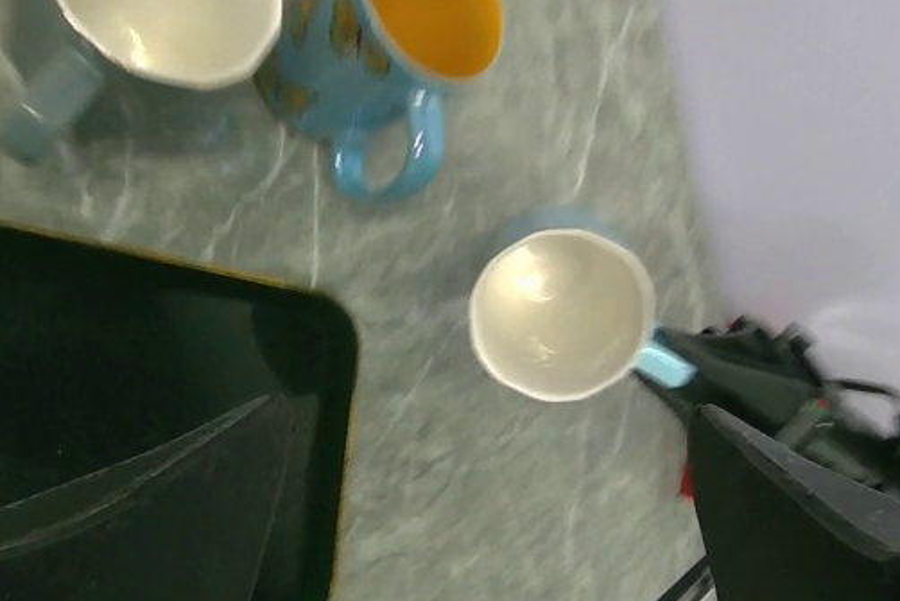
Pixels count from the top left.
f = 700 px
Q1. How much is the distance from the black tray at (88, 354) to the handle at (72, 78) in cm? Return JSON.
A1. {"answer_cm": 13.3}

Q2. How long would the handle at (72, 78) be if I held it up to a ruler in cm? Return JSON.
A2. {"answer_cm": 4.2}

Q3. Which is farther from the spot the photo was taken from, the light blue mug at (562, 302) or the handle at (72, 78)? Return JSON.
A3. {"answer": "light blue mug"}

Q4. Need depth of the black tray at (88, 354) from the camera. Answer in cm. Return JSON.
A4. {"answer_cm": 31.3}

